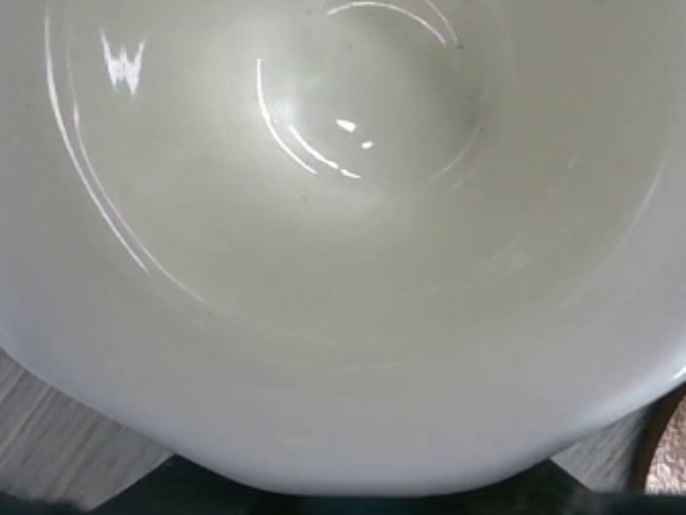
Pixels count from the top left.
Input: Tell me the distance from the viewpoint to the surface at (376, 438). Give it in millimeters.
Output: 81
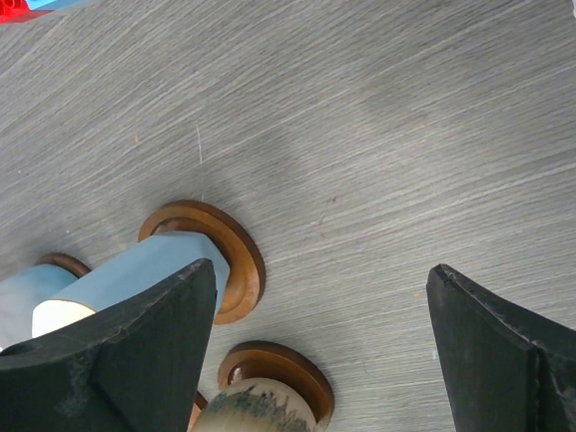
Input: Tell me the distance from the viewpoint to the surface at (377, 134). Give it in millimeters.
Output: 258
